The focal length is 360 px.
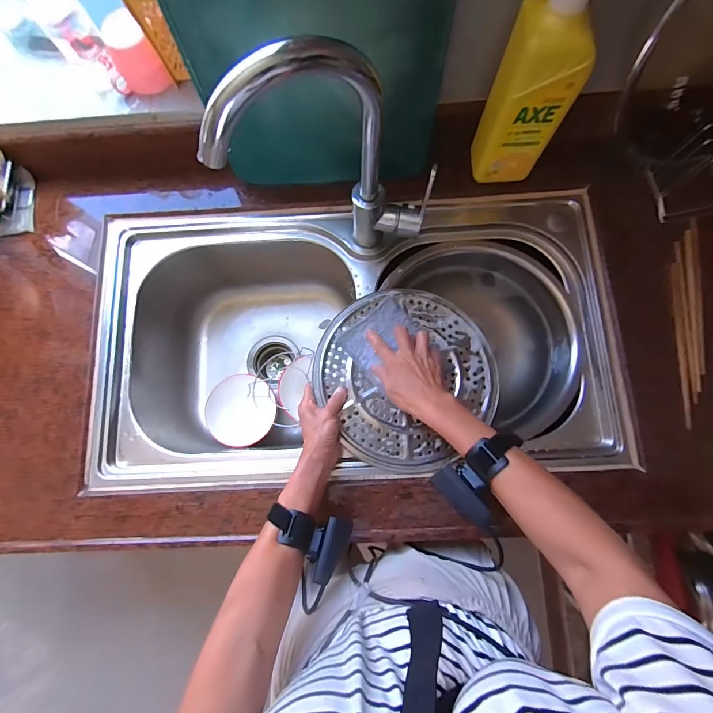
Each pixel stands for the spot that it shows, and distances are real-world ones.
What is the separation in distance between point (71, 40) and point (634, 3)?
2.332 ft

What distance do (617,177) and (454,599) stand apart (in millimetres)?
646

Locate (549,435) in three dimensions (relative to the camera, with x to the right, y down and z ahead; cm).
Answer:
(28.1, 11.5, 52.3)

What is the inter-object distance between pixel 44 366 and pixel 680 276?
3.132 ft

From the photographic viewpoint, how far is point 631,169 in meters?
0.55

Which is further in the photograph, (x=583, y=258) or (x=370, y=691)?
(x=583, y=258)

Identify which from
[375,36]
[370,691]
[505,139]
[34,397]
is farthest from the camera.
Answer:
[34,397]

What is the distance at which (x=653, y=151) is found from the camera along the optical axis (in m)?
0.53

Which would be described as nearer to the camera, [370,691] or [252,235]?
[370,691]

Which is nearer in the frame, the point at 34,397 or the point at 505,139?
the point at 505,139

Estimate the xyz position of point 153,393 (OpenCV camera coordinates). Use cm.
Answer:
(-34.6, 6.3, 61.2)

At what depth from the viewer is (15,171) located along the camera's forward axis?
0.57m

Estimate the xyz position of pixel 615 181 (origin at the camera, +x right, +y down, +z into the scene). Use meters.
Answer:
(0.409, -0.276, 0.567)

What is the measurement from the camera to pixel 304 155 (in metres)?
0.55

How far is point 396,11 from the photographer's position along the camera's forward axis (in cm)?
37.0

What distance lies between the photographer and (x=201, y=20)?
370 mm

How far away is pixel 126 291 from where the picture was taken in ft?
1.90

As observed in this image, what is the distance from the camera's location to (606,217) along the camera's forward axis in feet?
1.89

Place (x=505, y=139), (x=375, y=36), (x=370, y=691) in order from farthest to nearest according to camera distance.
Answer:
(x=505, y=139) → (x=375, y=36) → (x=370, y=691)

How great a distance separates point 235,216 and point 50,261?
30.2 centimetres

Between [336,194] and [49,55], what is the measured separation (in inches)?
16.86

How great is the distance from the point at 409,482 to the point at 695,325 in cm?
46.4

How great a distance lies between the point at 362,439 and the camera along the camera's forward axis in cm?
50.9
